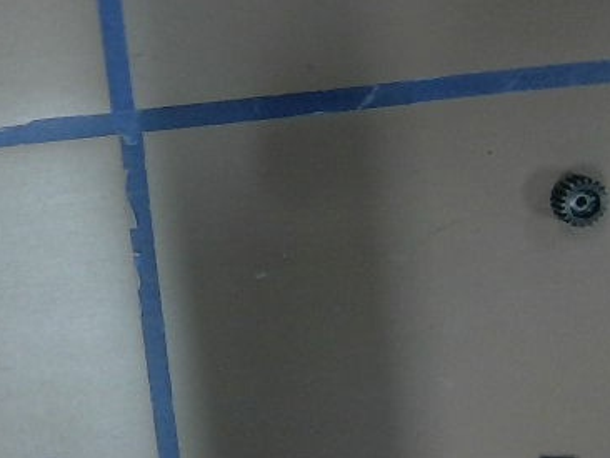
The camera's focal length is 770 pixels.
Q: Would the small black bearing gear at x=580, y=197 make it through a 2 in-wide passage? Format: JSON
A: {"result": true}
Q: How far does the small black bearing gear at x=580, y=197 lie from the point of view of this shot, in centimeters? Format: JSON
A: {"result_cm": 33.5}
